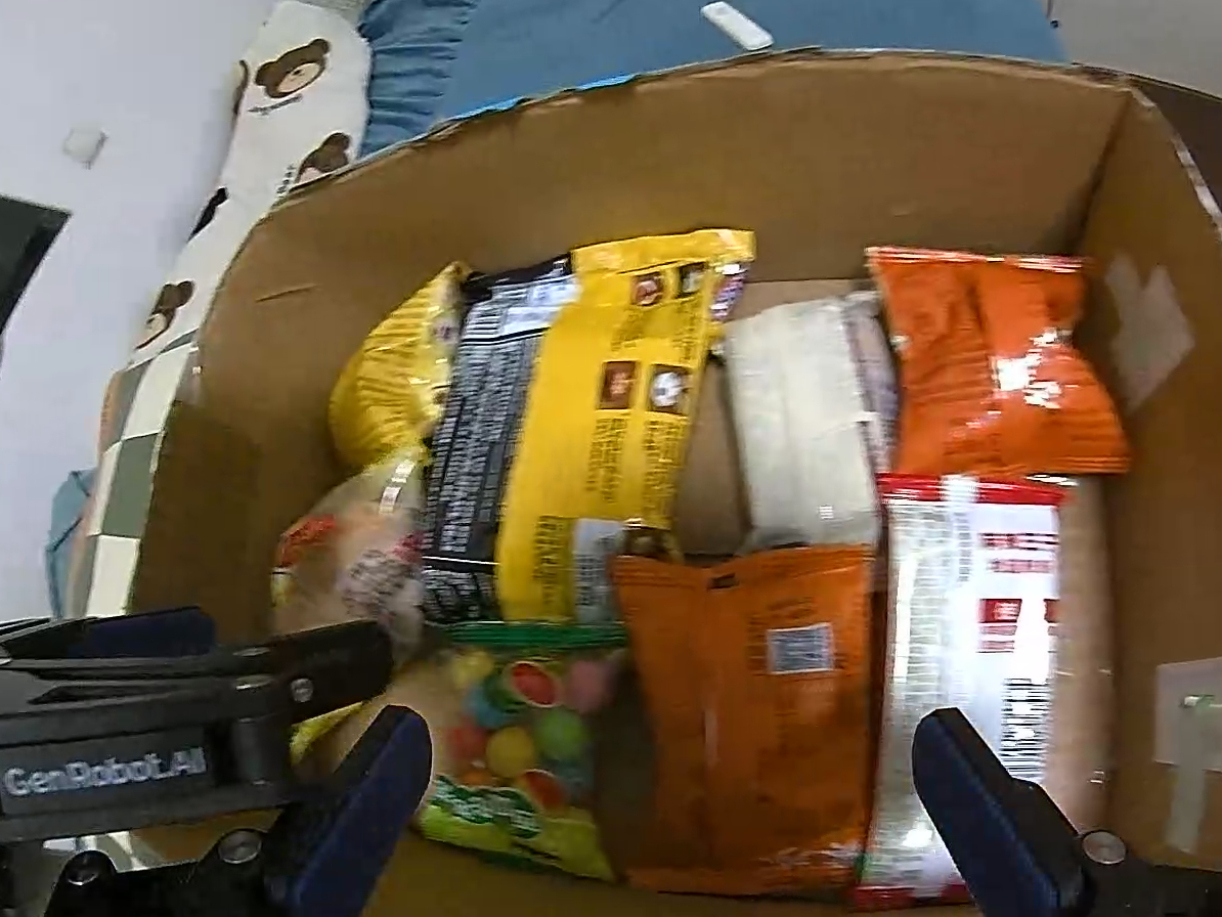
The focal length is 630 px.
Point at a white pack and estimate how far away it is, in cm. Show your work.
Position in the image: (805, 415)
Edges: (735, 431), (894, 416)
Apparent span = √((894 − 735)² + (431 − 416)²) = 160 px
Actual span ≈ 5.2 cm
Distance = focal length × actual span ÷ apparent span = 630 × 5.2 ÷ 160 = 20.5 cm
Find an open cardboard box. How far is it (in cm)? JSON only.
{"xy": [1185, 415], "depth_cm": 13.2}
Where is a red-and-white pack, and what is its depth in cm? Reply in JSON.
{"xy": [969, 661], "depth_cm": 16.8}
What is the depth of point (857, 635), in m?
0.17
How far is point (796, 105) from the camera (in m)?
0.16
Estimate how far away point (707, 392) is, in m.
0.22
